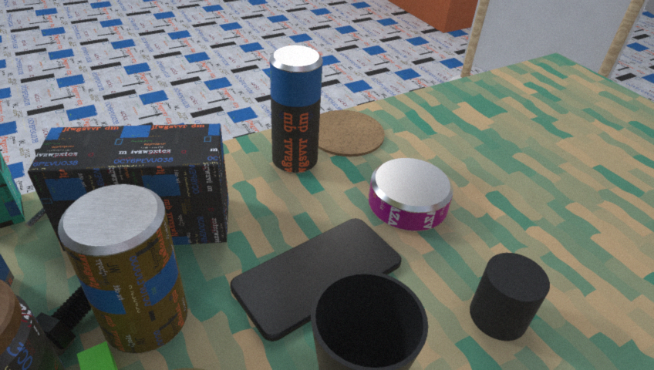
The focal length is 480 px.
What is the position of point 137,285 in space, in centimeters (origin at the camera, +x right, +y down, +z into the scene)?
(-12.6, 6.7, 32.0)

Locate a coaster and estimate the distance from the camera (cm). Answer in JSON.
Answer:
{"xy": [349, 133], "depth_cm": 60.7}

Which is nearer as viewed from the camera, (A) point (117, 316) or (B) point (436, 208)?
(A) point (117, 316)

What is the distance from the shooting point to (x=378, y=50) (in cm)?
276.3

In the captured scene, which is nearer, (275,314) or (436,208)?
(275,314)

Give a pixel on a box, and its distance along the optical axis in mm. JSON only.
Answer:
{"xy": [143, 162], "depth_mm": 397}

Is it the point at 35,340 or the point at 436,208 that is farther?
the point at 436,208

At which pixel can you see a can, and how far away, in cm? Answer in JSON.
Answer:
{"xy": [126, 265], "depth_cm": 30.4}

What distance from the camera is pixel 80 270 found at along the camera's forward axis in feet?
1.01

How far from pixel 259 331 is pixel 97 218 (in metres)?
0.16

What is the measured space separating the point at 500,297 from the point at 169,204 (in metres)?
0.29

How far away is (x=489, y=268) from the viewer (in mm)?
384

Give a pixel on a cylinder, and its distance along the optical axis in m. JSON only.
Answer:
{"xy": [508, 296], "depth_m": 0.364}

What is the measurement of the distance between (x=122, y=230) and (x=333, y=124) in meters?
0.36

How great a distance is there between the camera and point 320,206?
1.665ft

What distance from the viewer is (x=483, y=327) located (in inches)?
15.69

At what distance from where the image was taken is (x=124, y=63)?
8.138 ft

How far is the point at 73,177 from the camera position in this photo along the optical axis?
0.39 metres

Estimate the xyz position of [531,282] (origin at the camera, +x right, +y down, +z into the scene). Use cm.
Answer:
(16.1, 7.6, 37.5)

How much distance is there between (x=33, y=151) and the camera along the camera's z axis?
1895mm

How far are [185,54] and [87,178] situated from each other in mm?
2383
